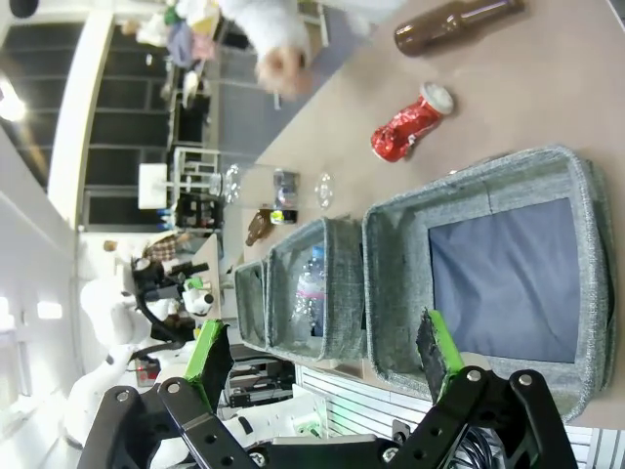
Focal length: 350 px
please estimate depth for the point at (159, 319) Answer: roughly 79 centimetres
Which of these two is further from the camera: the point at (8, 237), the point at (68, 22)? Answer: the point at (68, 22)
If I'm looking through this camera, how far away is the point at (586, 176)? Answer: roughly 20 centimetres
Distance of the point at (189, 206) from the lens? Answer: roughly 528 centimetres
